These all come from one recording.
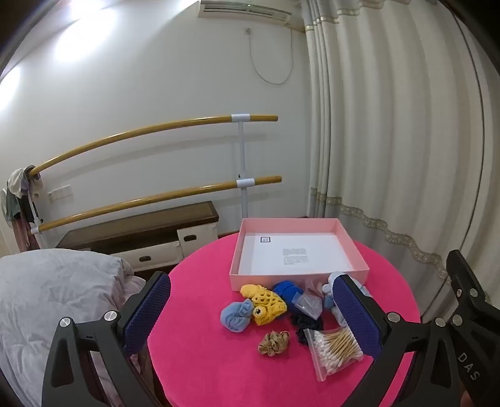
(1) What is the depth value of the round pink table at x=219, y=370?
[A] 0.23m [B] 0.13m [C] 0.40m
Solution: A
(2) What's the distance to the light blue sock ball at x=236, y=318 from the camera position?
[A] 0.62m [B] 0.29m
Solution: B
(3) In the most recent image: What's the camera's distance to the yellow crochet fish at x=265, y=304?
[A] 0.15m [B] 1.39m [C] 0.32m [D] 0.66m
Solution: C
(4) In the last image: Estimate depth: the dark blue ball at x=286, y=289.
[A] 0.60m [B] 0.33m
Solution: B
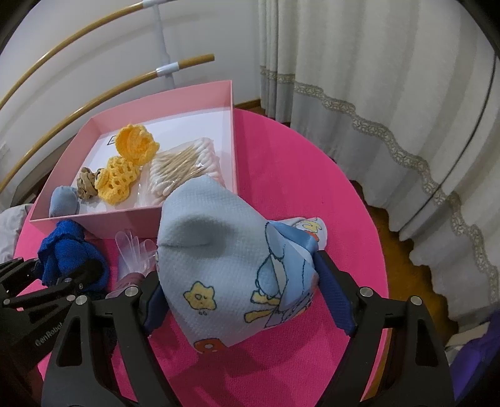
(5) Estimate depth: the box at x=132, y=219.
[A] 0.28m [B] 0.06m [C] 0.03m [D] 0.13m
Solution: D
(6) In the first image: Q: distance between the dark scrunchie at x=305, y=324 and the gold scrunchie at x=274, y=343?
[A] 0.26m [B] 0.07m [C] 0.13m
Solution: B
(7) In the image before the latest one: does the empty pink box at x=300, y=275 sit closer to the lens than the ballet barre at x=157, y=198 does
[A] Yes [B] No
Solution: A
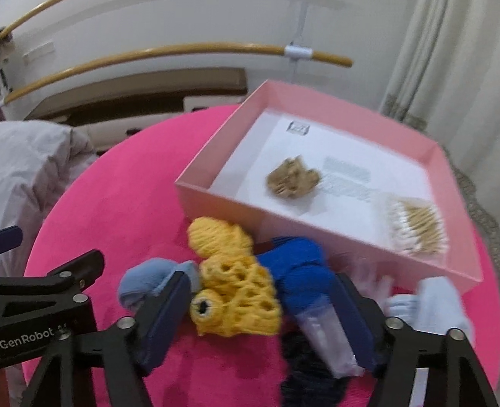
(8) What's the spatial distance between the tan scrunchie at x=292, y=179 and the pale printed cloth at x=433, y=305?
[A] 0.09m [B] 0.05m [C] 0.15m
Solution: C
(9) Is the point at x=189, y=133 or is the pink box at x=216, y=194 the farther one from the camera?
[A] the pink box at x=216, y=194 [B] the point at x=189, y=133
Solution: B
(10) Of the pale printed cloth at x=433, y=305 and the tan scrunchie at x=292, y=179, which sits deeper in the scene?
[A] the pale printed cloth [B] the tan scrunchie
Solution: B
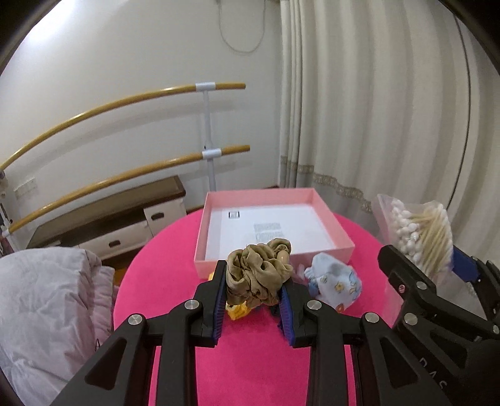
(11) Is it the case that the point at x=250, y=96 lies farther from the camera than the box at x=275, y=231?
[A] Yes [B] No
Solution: A
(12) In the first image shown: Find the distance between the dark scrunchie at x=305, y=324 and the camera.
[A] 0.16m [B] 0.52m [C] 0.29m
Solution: C
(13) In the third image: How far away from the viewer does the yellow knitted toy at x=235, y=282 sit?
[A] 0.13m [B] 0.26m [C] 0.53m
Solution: A
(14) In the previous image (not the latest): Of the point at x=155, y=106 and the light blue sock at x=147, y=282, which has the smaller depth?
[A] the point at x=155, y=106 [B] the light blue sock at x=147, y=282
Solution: B
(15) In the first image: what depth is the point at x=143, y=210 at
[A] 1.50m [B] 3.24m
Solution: A
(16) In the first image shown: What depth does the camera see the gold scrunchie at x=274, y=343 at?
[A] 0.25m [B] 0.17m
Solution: A
